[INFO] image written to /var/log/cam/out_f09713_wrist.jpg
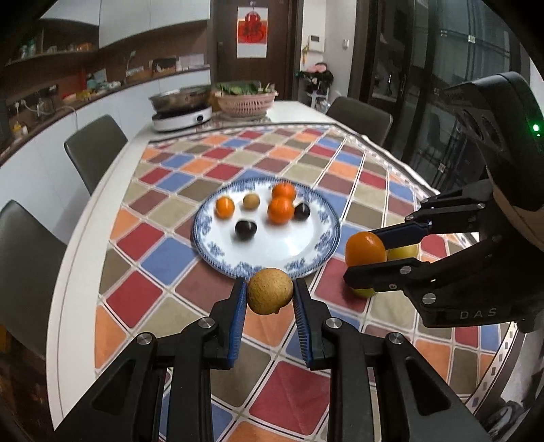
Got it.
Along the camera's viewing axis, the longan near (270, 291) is eleven centimetres out.
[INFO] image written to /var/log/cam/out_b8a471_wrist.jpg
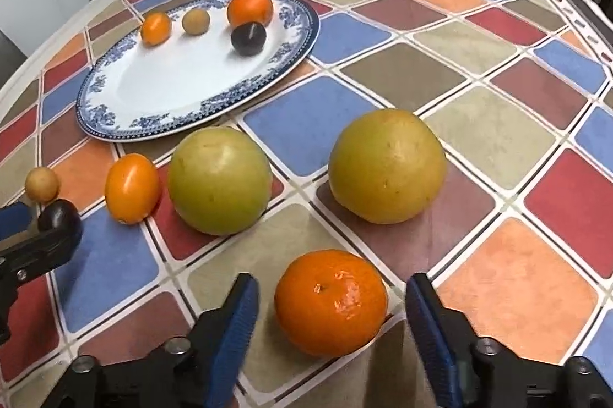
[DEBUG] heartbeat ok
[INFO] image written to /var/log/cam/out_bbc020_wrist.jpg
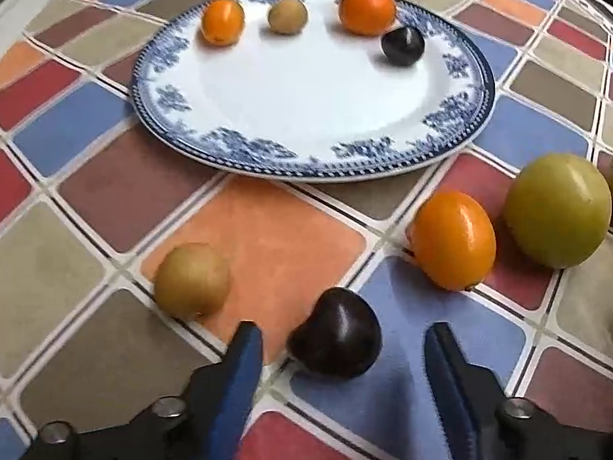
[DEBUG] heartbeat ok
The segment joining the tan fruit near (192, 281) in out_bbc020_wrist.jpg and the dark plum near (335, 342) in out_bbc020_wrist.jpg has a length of five centimetres.
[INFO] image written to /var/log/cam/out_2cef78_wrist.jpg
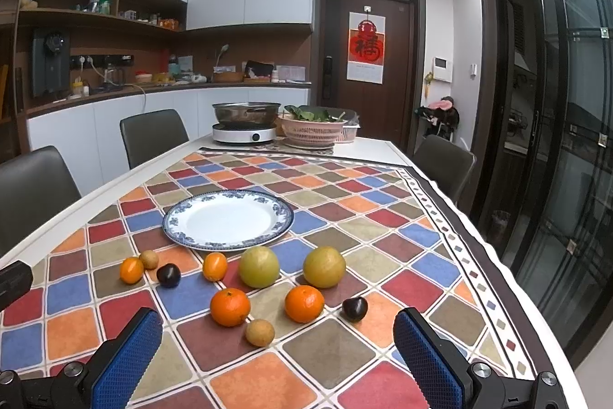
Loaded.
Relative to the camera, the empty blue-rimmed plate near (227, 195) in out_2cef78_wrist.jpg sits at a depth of fifty-five centimetres.
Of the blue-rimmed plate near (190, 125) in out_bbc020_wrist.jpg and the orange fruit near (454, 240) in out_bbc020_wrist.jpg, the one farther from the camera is the blue-rimmed plate.
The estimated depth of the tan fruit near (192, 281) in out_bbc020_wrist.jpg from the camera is twelve centimetres.
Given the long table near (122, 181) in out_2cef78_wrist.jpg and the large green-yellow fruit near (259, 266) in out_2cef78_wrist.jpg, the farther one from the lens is the long table.
